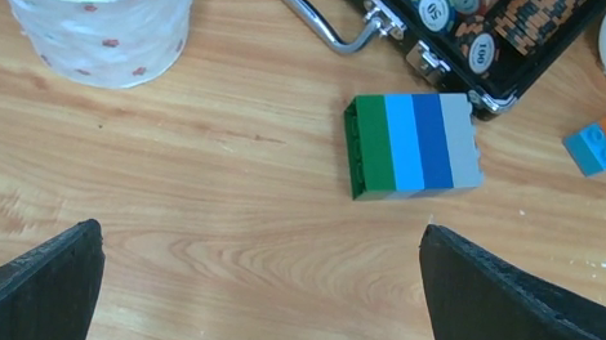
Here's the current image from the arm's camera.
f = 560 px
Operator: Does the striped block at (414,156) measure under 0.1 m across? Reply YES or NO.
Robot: YES.
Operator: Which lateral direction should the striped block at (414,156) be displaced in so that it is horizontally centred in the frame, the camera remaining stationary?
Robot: left
